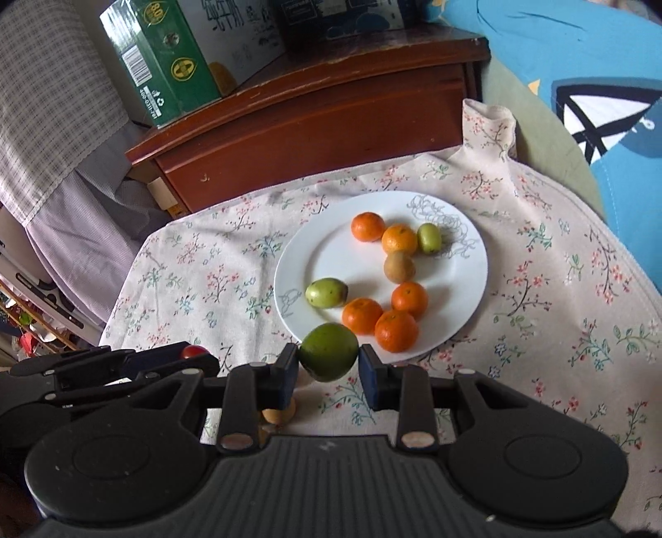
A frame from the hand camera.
Along the viewing direction, how far away is the point at x=443, y=225? Roughly is fine. Say it as you would aloud. -> two hundred ninety-one millimetres
Please estimate how far the green box at x=161, y=62 lies from the point at x=98, y=299. Roughly is fine. Say it as you would aloud. -> five hundred eighty-three millimetres
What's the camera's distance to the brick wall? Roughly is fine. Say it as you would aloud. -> brick wall not visible
Tell me how far into the scene the point at x=437, y=252 sits, measured from the camera. Roughly is fine. Say it as you would aloud. -> two hundred seventy-nine millimetres
Please report the distance between the lens and the dark wooden cabinet at x=315, y=112. Roughly is fine. Say it as you would aloud. -> three hundred thirty-one millimetres
Can you tell how far the large green fruit is from the camera? Roughly is fine. Say it as you would aloud. -> one hundred thirty-three millimetres
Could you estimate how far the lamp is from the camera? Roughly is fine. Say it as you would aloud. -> not visible
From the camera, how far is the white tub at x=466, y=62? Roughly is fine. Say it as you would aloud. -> not in the image
